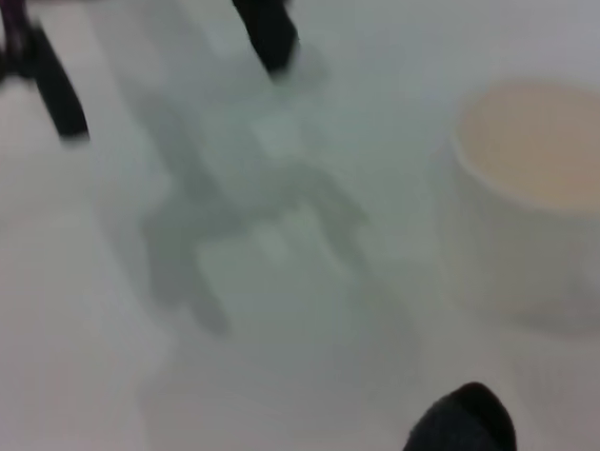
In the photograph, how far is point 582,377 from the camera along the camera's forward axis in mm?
264

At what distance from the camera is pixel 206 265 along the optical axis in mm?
296

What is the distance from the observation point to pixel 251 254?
30.1 cm

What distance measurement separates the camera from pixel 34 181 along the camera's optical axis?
1.081 feet

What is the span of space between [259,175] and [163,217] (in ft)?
0.179

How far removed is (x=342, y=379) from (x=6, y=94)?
0.853 feet

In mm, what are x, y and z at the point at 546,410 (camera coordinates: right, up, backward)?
(98, -73, -254)

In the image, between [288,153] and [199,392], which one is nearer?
[199,392]

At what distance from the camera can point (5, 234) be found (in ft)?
1.004

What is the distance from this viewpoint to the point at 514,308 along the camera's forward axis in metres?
0.280

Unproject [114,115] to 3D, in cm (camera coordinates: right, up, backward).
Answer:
(-10.5, 6.3, -36.5)

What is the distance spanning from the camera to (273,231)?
0.310 meters

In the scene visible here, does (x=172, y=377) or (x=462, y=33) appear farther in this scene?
(x=462, y=33)

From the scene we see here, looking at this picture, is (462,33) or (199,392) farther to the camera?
(462,33)

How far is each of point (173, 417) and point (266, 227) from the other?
102mm

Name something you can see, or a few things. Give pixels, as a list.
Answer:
- cup (545,182)

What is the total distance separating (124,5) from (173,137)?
14.0 cm

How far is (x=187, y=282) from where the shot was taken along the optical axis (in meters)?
0.289
